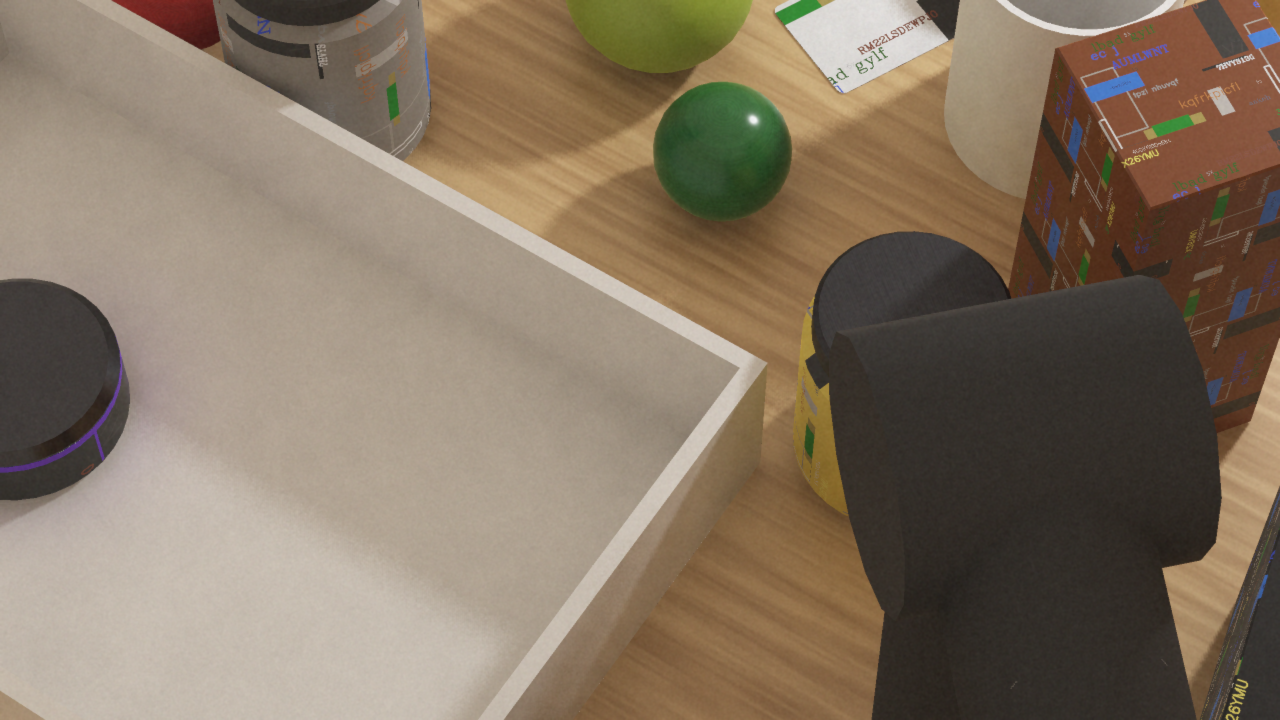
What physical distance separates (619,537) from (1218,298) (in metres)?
0.234

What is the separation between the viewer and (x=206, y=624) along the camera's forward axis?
1.144 metres

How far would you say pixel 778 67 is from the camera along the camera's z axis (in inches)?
50.58

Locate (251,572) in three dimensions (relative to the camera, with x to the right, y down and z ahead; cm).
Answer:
(-14.9, 8.1, 115.5)

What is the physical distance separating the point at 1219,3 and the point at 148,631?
45.9 centimetres

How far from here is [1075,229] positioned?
3.584ft

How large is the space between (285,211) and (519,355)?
4.72 inches

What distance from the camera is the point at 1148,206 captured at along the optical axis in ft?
3.342

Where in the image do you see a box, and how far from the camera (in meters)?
[1169, 182], 1.023 meters

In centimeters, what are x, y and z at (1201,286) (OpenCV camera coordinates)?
(20.1, -2.6, 107.9)

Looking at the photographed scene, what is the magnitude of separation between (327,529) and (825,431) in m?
0.198

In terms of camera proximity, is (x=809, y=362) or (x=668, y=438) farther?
(x=668, y=438)

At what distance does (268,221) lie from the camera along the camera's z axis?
1.240 metres

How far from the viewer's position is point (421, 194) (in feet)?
3.814

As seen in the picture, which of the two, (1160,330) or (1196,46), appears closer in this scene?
(1160,330)

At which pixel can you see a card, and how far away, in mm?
[867,34], 1293 mm

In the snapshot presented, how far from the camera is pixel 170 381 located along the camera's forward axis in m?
1.200

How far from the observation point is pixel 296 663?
113.5 cm

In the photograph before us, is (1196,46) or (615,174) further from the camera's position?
(615,174)
